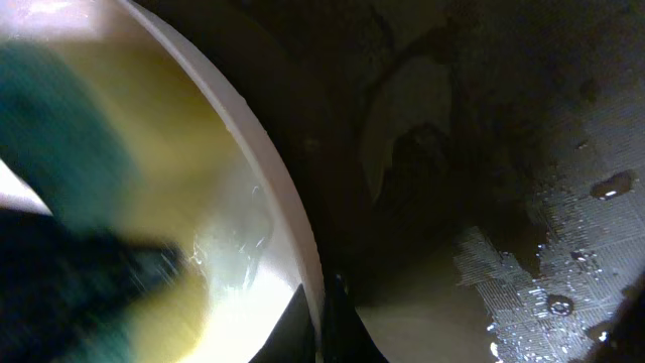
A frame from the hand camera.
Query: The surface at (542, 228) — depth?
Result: Roughly 6.8 centimeters.
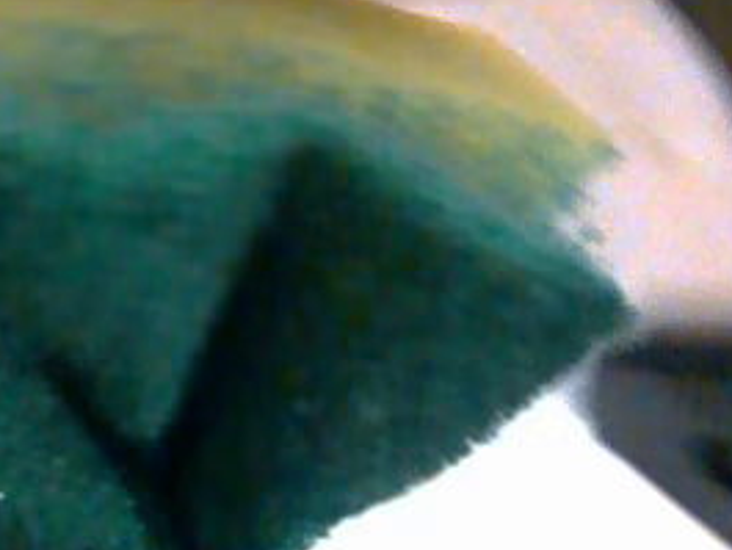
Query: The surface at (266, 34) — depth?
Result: Roughly 8.5 centimeters.
